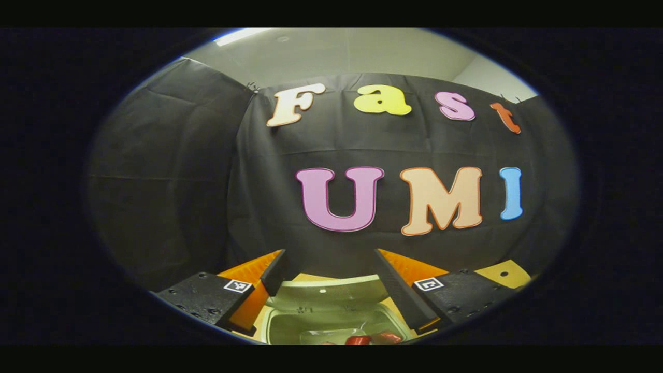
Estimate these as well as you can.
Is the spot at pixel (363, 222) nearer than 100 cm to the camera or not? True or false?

true

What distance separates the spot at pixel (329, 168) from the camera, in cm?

59.0 cm

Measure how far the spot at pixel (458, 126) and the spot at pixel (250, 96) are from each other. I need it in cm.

113.0 cm

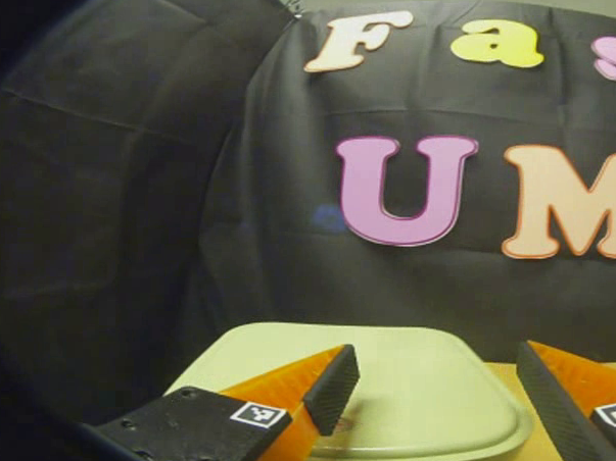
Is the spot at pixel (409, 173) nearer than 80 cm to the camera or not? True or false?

true

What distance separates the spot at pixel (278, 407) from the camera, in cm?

9.8 cm

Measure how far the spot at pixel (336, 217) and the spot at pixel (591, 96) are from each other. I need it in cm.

68.5 cm

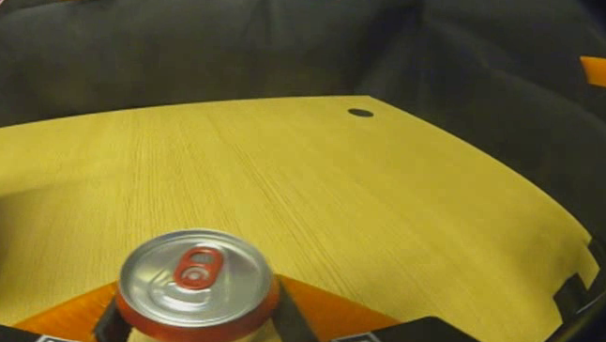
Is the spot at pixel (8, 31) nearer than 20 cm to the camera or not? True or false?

false

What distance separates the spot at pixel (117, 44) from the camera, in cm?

48.3 cm

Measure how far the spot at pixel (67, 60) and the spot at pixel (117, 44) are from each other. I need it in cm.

12.6 cm

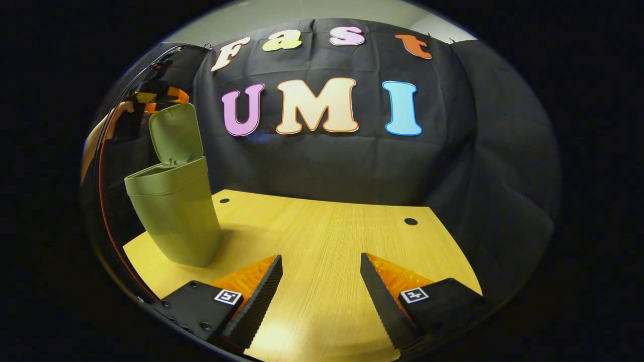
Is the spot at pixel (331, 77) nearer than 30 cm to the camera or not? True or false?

false

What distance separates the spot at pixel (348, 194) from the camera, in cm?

71.1 cm

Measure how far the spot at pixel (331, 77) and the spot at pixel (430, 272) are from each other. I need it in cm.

82.7 cm

